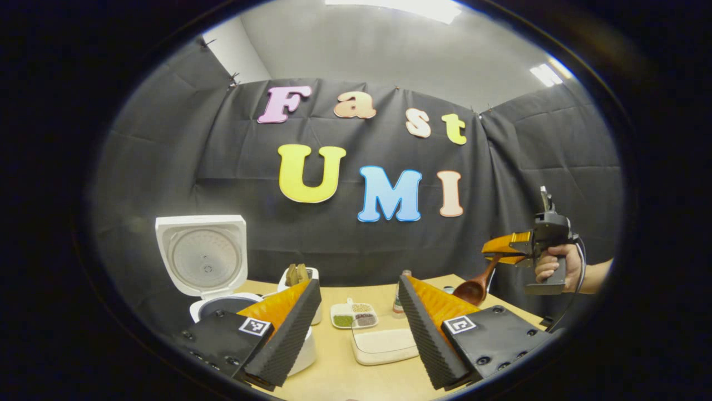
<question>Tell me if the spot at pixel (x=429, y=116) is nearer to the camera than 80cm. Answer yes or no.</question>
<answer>no</answer>
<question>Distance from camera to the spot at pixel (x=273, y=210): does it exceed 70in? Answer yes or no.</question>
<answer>no</answer>
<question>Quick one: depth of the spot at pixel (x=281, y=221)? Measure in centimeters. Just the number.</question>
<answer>89.6</answer>
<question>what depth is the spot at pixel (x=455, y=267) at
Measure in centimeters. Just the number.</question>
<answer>105.4</answer>
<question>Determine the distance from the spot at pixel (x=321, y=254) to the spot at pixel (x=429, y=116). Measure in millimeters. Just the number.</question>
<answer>1270</answer>
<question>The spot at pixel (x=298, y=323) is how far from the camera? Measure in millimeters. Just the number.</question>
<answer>85</answer>
